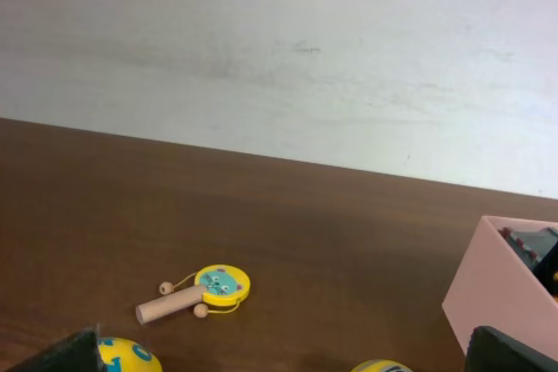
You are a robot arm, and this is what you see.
Query: How far off is the wooden handle from whoever took this picture?
Result: 30.0 centimeters.
Query: Is the wooden handle located at the right of the gripper, in this picture? Reply YES or NO.
Result: NO.
